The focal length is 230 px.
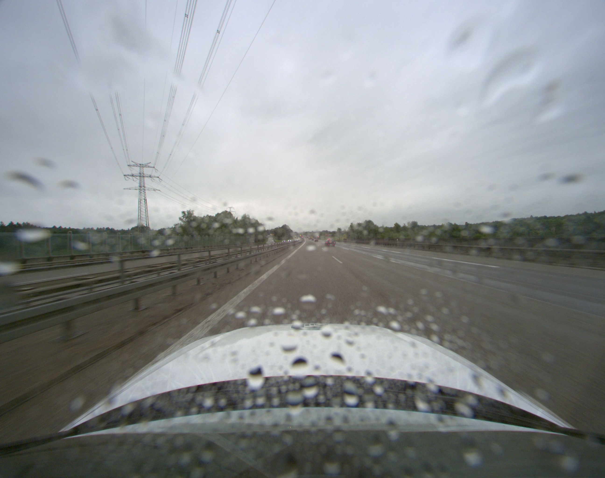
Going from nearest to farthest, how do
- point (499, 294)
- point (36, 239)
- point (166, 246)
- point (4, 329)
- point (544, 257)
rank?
1. point (4, 329)
2. point (499, 294)
3. point (544, 257)
4. point (36, 239)
5. point (166, 246)

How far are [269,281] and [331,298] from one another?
320cm

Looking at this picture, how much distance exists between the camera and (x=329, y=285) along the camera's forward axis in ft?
25.1

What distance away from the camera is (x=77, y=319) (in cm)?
315

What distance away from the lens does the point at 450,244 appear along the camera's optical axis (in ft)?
82.0

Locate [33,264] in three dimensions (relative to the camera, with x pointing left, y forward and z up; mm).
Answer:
(23579, 19517, -2307)

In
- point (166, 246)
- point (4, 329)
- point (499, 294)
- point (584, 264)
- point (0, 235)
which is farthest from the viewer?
point (166, 246)

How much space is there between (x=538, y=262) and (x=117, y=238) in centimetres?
4227

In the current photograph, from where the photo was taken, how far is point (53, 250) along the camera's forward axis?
73.6ft

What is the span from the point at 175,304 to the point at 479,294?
7832 millimetres

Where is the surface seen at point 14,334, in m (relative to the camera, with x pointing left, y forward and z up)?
(3.26, 2.52, -1.07)

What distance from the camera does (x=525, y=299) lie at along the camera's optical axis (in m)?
5.60

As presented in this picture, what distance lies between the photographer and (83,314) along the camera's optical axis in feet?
10.8

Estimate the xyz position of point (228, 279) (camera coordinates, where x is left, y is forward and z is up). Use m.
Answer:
(2.98, 8.61, -1.58)

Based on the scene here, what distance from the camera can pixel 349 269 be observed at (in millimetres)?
11633

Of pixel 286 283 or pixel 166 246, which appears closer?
pixel 286 283

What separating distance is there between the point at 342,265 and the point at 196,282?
8508 mm

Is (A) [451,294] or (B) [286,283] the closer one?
(A) [451,294]

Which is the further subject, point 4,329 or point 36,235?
point 36,235

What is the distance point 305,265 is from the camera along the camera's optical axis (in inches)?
549

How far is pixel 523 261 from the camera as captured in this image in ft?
48.0

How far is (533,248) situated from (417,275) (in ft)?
36.7

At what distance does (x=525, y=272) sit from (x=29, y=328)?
571 inches
